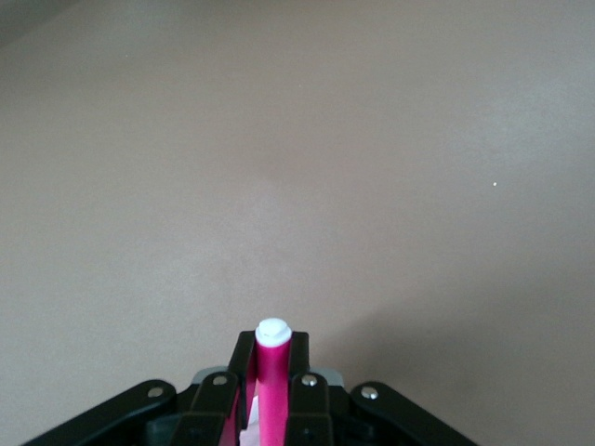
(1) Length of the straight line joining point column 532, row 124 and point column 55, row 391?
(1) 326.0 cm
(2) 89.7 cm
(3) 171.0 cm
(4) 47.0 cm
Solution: (4) 47.0 cm
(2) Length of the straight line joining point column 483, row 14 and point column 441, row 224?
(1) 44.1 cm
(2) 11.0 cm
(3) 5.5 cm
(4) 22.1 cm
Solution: (4) 22.1 cm
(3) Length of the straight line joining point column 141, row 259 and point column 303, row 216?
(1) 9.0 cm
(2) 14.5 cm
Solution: (2) 14.5 cm
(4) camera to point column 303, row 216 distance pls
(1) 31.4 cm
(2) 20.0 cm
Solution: (1) 31.4 cm
